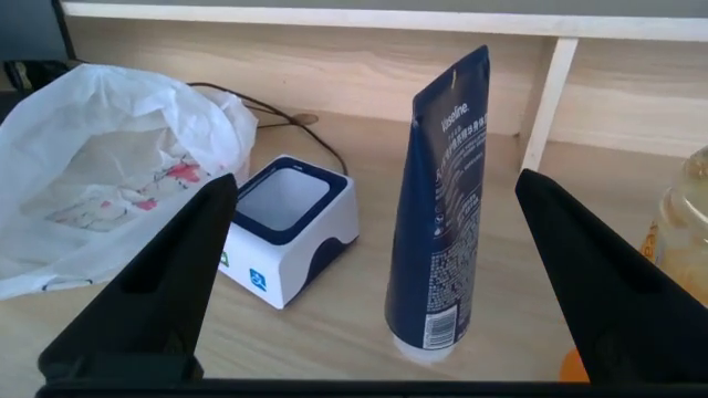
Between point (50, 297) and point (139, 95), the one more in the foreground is point (50, 297).
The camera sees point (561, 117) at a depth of 46cm.
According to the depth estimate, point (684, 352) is 6cm from the camera.
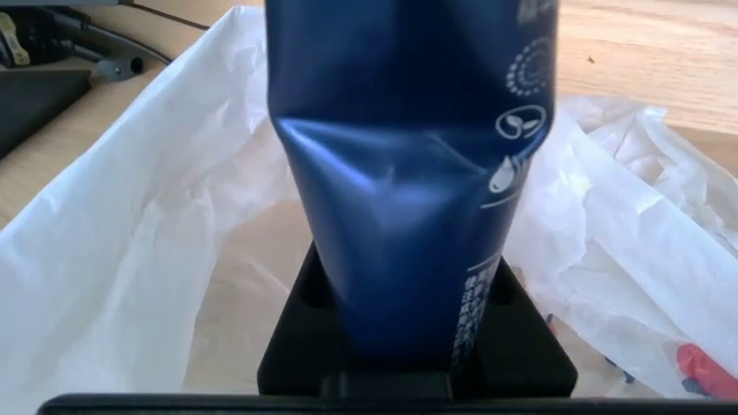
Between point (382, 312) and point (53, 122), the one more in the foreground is point (382, 312).
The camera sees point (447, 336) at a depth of 6cm.
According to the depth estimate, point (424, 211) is 5cm from the camera.
